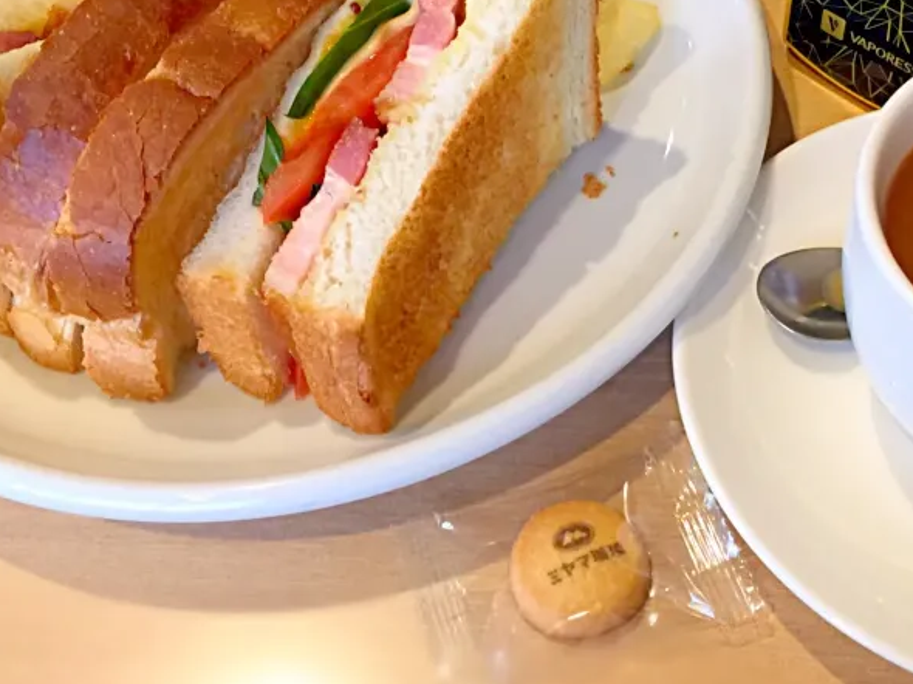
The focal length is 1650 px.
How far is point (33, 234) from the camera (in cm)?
35.5
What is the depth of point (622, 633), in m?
0.326
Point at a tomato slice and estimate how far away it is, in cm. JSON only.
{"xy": [330, 129], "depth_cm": 36.8}
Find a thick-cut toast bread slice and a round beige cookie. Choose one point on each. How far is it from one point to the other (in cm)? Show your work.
Thick-cut toast bread slice: at (240, 220), depth ≈ 36.4 cm
Round beige cookie: at (577, 570), depth ≈ 32.8 cm
Gap in the image plane ≈ 10.2 cm
Depth gap = 36.4 - 32.8 = 3.6 cm
Straight-line distance = √(gap in the image plane² + depth gap²) = √(10.2² + 3.6²) = 10.8 cm
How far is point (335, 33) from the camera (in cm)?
38.1
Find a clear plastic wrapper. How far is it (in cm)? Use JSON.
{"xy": [551, 666], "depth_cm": 32.3}
